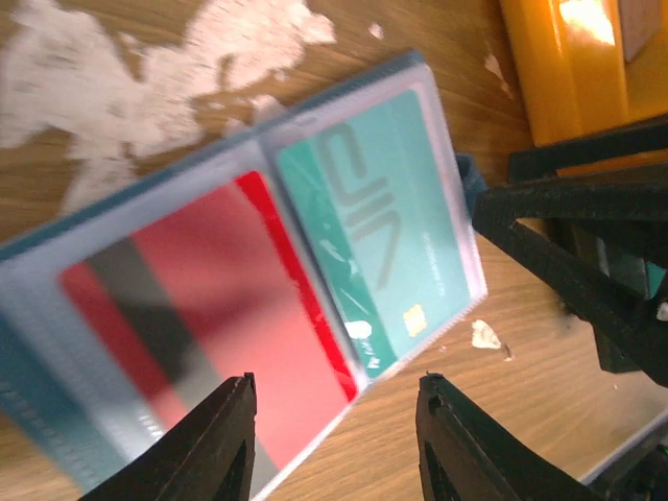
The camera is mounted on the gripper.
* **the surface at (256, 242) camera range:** 112 mm
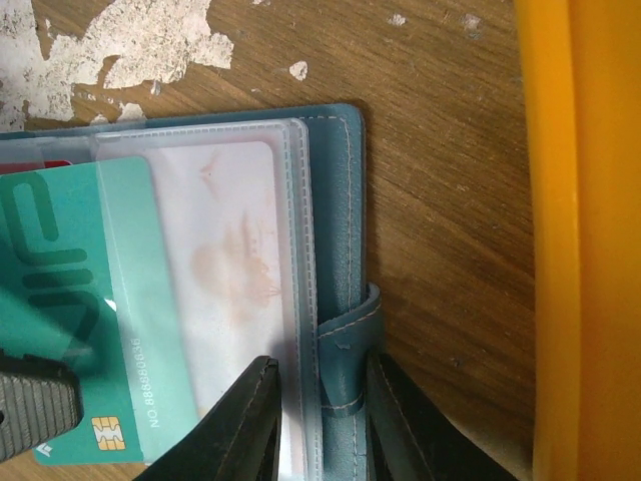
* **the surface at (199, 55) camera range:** 100 mm
